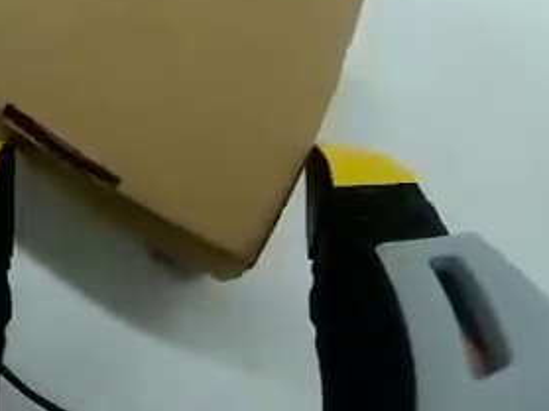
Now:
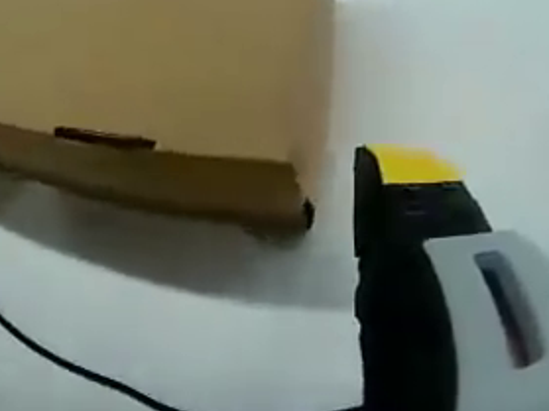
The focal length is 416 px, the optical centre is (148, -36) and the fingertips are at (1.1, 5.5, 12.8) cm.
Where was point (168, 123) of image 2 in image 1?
[133, 155]
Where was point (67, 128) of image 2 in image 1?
[21, 112]
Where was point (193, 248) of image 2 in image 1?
[95, 244]
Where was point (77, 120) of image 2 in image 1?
[34, 110]
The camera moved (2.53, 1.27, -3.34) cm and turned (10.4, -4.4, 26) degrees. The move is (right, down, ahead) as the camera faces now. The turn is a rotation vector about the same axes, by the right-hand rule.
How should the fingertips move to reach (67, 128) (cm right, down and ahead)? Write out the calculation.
In image 1: (21, 112)
Lens distortion: significant, but it mostly cancels in the depth
Without the rotation = (21, 112) rotated by (-10.4, 4.4, -26) degrees = (145, 237)
Parallax in y = 237 - 128 = 109 px
Pixels from centre = 237 - (-36) = 273 px
Depth = (focal length · move down - pixels from centre · move ahead) / parallax = (416 · 1.27 - 273 · (-3.34)) / 109 = (528.32 - (-911.82)) / 109 = 1440.14 / 109 = 13.2 cm
Right of the camera ≈ -2.8 cm
Down from the camera ≈ 5.6 cm
From the fingertips = (right, down, depth) - fingertips = (-2.8, 5.6, 13.2) - (1.1, 5.5, 12.8) = (-3.9, 0.1, 0.4) cm
Between the fingers? maybe
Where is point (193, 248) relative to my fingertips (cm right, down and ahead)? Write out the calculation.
In image 1: (95, 244)
Lens distortion: significant, but it mostly cancels in the depth
Without the rotation = (95, 244) rotated by (-10.4, 4.4, -26) degrees = (288, 356)
Parallax in y = 356 - 248 = 108 px
Pixels from centre = 356 - (-36) = 392 px
Depth = (focal length · move down - pixels from centre · move ahead) / parallax = (416 · 1.27 - 392 · (-3.34)) / 108 = (528.32 - (-1309.28)) / 108 = 1837.6 / 108 = 17.0 cm
Right of the camera ≈ 2.2 cm
Down from the camera ≈ 14.1 cm
From the fingertips = (right, down, depth) - fingertips = (2.2, 14.1, 17.0) - (1.1, 5.5, 12.8) = (1.1, 8.6, 4.2) cm
Between the fingers? no
